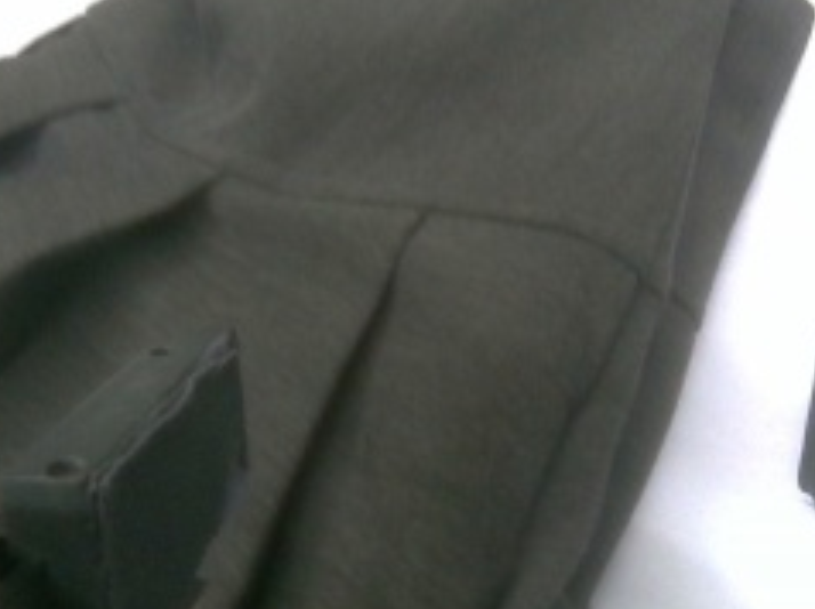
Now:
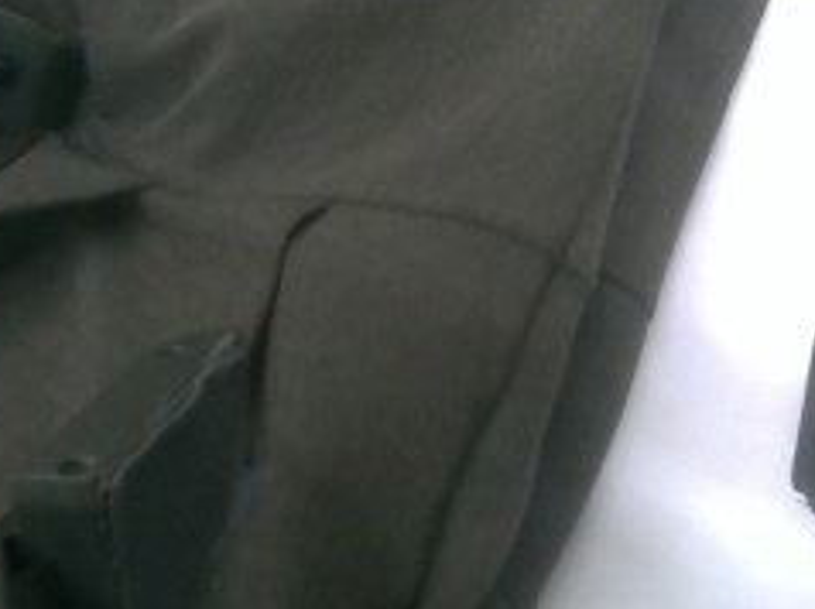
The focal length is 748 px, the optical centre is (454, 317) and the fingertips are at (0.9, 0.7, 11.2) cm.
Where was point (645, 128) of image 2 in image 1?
[702, 155]
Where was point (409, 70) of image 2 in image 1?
[487, 83]
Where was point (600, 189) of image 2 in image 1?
[676, 213]
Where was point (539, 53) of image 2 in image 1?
[616, 78]
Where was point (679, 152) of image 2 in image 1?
[720, 174]
